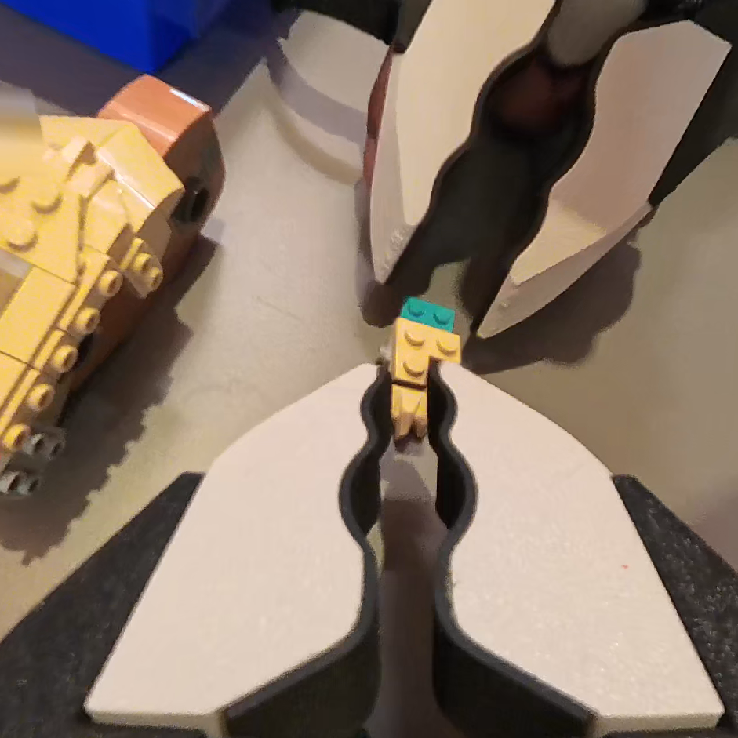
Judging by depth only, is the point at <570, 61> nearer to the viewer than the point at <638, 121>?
nope
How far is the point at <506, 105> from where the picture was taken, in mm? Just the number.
216
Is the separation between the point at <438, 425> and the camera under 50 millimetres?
nope
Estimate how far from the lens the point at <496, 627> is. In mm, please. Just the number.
68
